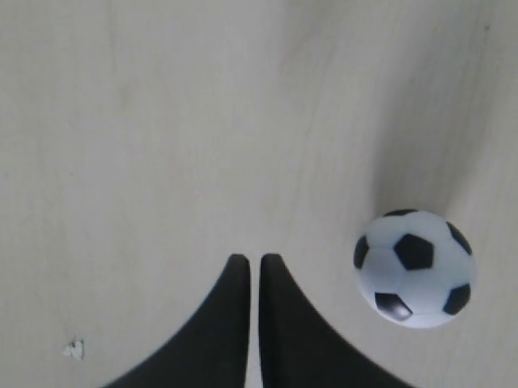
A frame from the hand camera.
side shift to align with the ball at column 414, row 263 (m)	right by 0.04
